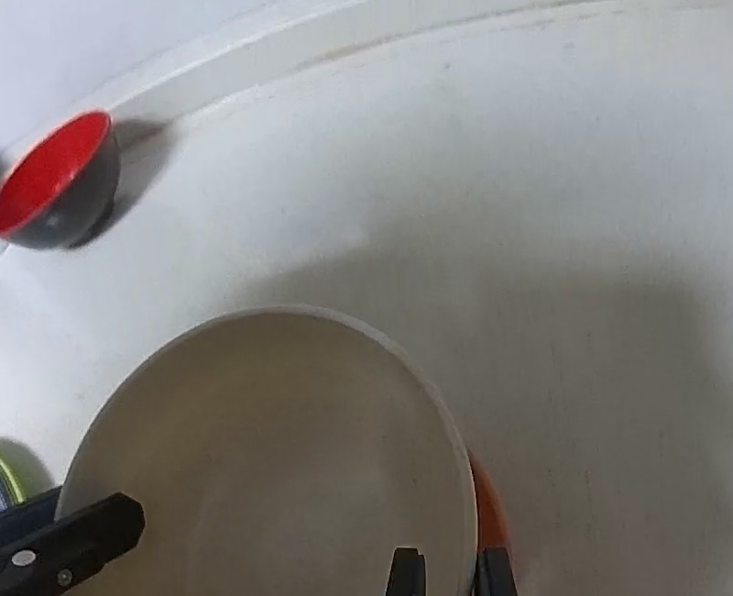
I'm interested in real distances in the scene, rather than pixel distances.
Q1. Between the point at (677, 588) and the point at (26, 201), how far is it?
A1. 49.8 cm

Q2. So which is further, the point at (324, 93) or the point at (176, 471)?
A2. The point at (324, 93)

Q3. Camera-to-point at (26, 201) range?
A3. 40.1 cm

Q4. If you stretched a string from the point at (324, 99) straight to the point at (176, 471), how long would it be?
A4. 31.1 cm

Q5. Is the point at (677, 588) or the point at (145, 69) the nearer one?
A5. The point at (677, 588)

